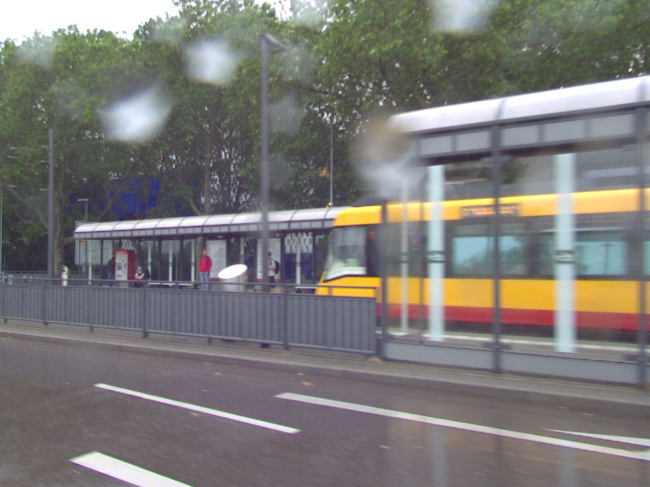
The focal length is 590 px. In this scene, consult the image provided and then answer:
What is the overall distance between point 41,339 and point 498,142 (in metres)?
8.13

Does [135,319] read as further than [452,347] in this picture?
Yes

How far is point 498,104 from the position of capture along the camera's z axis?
24.1 ft

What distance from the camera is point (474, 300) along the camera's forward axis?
13.7m

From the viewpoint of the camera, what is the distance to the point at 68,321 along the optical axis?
34.4ft

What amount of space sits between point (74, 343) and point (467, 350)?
6338 millimetres

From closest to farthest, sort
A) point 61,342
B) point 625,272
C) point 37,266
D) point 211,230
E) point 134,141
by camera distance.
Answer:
point 61,342, point 625,272, point 211,230, point 134,141, point 37,266

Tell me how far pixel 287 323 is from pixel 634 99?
4753 mm

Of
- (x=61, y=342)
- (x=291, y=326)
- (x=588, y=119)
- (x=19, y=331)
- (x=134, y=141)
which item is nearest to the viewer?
(x=588, y=119)

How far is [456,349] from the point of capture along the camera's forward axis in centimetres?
854

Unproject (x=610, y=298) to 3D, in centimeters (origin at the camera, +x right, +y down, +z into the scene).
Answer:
(554, 105, 1248)

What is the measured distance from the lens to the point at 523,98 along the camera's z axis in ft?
23.5

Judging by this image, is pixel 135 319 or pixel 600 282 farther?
pixel 600 282

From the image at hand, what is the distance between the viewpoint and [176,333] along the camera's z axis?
9.24m

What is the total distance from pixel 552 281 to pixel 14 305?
11.2m

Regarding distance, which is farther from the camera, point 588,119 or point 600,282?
point 600,282

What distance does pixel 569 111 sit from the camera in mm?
6654

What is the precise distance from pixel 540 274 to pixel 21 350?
35.8ft

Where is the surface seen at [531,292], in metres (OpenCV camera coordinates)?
(4.28, 1.02, 13.13)

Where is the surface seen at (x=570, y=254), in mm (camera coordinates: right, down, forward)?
(2560, 118, 6649)

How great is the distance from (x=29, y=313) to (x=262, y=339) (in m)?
5.85

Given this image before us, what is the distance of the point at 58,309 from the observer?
1064 cm

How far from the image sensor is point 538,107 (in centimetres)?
687
